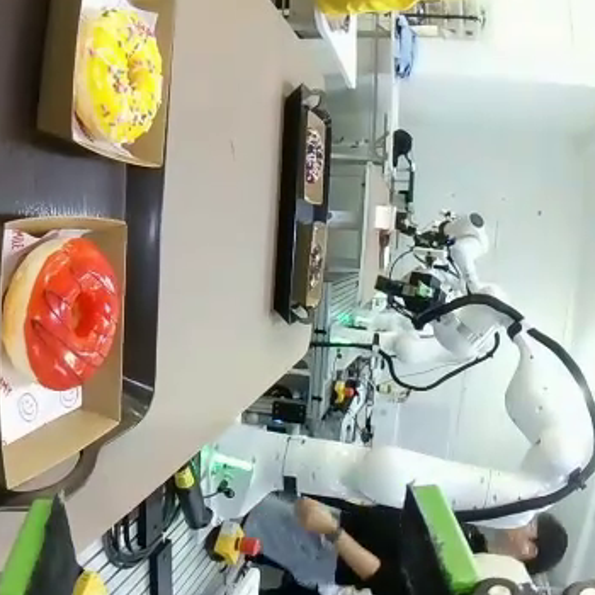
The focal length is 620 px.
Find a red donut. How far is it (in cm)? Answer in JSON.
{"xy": [60, 305], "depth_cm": 33.5}
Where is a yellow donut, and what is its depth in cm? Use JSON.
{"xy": [118, 79], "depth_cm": 36.8}
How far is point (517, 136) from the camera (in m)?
4.040
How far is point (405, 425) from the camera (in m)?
2.823
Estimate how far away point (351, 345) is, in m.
2.871
